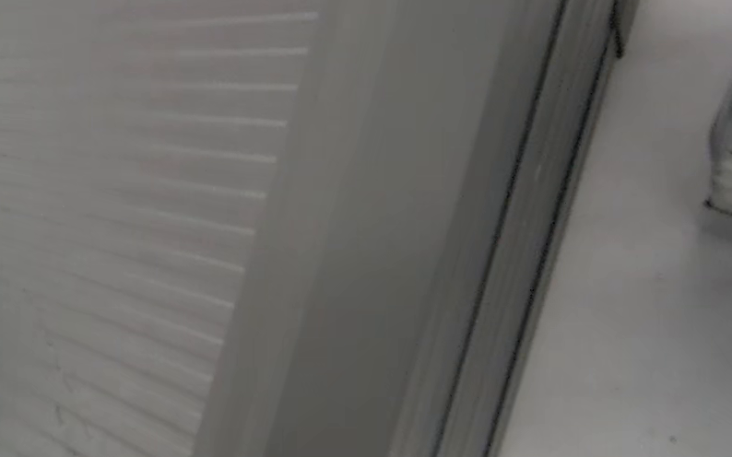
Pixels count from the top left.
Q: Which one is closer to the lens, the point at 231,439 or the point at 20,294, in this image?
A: The point at 231,439
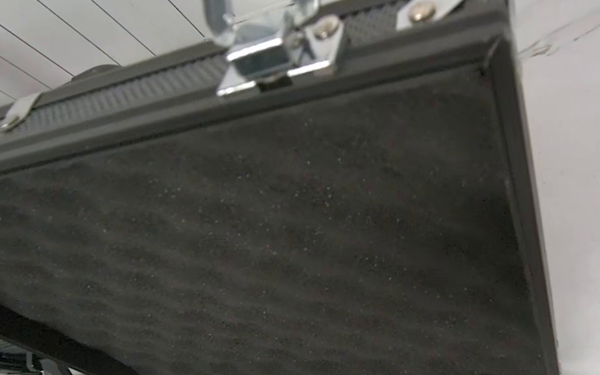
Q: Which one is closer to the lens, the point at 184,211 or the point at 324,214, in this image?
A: The point at 324,214
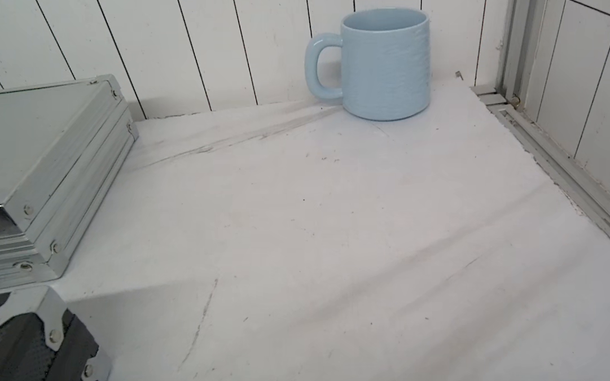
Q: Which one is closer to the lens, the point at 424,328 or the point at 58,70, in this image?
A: The point at 424,328
